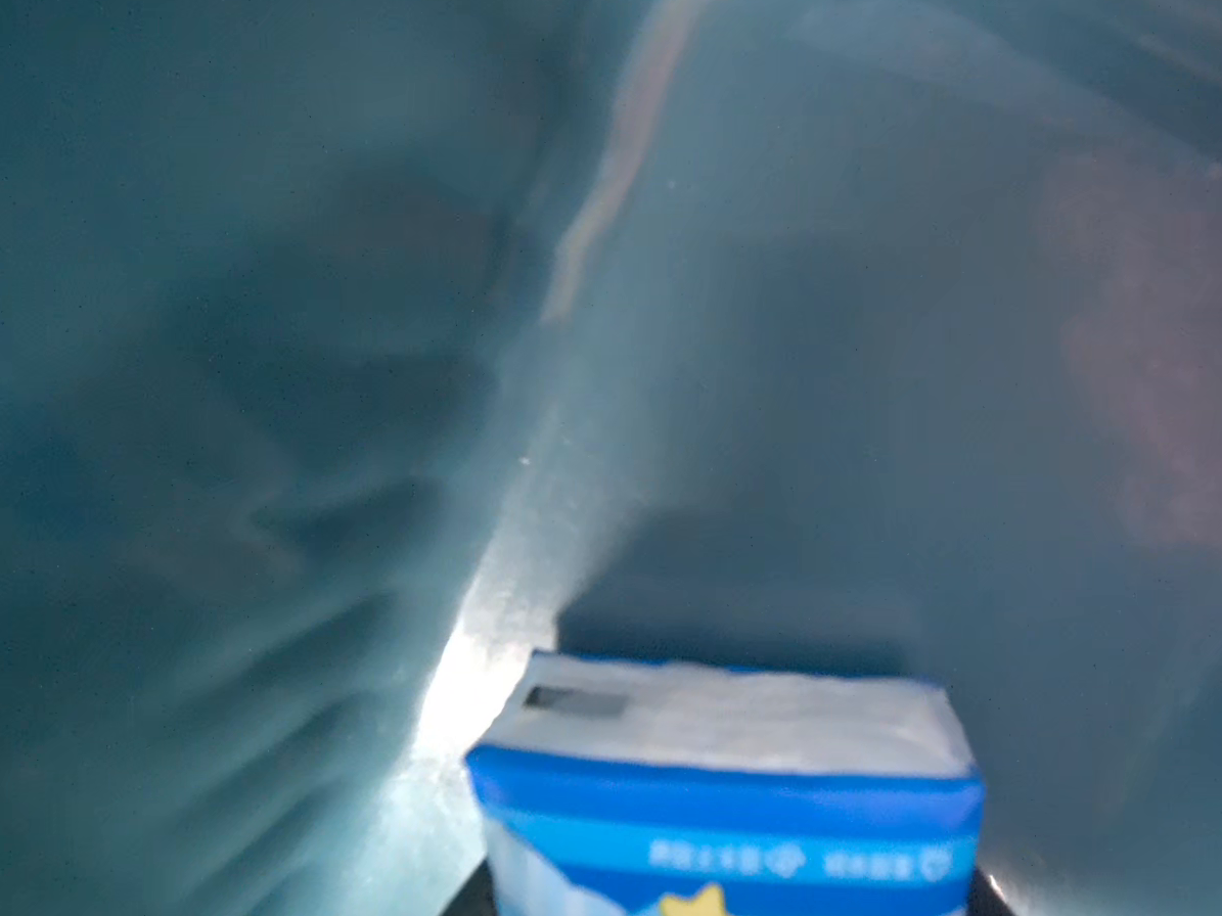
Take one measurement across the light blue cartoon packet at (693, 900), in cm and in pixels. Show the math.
Actual span ≈ 4.7 cm
Edge pixels: (497, 900), (964, 900)
Span in pixels = 964 - 497 = 467 px
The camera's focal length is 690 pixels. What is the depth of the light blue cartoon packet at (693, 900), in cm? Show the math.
Distance from the camera = focal length * actual span / span in pixels = 690 * 4.7 / 467 = 6.9 cm
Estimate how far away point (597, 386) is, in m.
0.084
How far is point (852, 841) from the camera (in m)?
0.065
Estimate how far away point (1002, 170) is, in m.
0.073
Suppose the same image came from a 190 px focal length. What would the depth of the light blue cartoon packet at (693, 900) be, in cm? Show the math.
Distance from the camera = focal length * actual span / span in pixels = 190 * 4.7 / 467 = 1.9 cm
